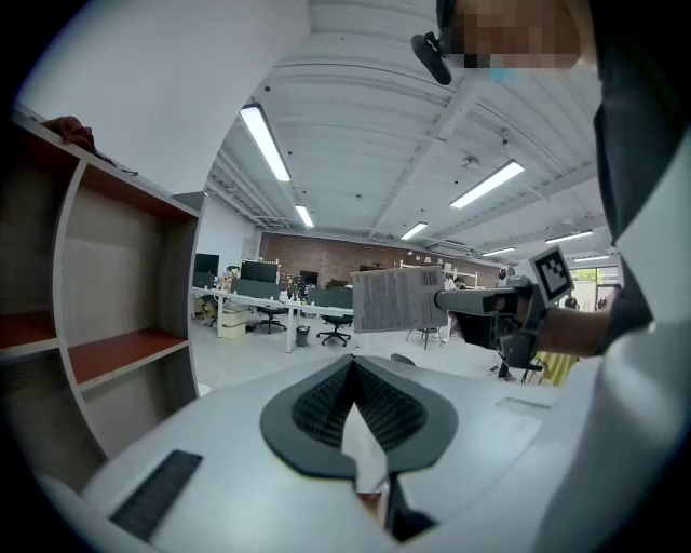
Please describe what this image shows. A wide-angle view from a gripper shows its dark jaws in front of a pale surface, with a wooden shelf unit on the left, a person on the right beside a device holding a printed rectangular item, and an office with desks and monitors in the background.
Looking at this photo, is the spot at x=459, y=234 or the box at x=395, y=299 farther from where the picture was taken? The spot at x=459, y=234.
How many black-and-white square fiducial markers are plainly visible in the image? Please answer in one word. One
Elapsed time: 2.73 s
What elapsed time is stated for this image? The stated elapsed time is 2.73 s.
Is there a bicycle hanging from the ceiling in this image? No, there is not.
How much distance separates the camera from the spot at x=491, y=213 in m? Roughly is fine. 2.7 m.
